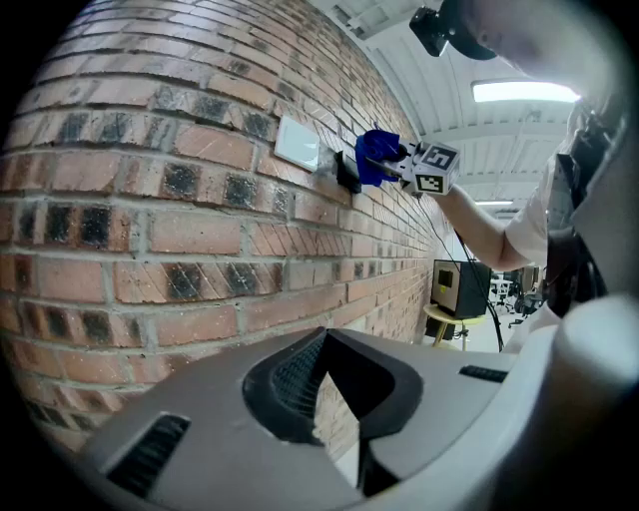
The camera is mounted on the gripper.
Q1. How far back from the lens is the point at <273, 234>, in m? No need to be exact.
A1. 0.23 m.

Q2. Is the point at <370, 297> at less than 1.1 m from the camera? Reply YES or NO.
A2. YES.

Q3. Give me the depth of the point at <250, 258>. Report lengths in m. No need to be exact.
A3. 0.21 m.

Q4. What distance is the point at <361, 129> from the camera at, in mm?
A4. 406 mm.

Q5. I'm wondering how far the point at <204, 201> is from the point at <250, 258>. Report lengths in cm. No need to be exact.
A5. 10 cm.

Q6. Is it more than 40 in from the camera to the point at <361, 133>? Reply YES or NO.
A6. NO.

